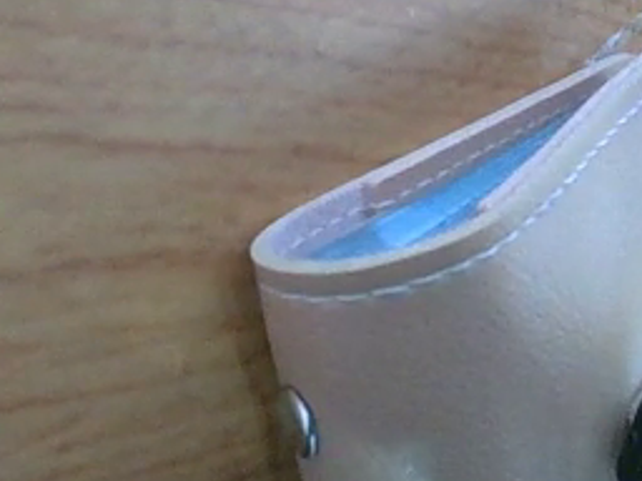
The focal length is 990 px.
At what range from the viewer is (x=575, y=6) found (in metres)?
0.12

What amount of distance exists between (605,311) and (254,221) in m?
0.04

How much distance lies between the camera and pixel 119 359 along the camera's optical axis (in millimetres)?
82

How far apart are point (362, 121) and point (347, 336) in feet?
0.08

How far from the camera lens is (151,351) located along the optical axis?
0.08 m

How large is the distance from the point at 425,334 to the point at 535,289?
13 millimetres

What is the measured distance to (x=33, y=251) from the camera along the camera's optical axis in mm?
75

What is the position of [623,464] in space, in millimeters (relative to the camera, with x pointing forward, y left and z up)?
(113, -36, -26)

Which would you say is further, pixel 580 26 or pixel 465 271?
pixel 580 26

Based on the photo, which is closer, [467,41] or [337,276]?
[337,276]

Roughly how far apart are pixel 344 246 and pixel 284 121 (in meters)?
0.01

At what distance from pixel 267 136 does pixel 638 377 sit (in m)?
0.06

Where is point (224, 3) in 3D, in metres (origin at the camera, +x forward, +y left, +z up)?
(0.084, 0.008, 0.020)

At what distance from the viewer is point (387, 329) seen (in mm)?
84

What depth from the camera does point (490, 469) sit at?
0.09 metres

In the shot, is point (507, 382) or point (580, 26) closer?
point (507, 382)

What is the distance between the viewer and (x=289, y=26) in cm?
9.0

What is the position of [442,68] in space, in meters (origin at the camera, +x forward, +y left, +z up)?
(0.106, -0.013, 0.019)

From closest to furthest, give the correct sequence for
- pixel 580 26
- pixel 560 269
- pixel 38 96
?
pixel 38 96 → pixel 560 269 → pixel 580 26

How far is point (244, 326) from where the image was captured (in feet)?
0.30

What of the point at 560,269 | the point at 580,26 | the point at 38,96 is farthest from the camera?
the point at 580,26

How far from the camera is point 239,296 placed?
0.09 metres
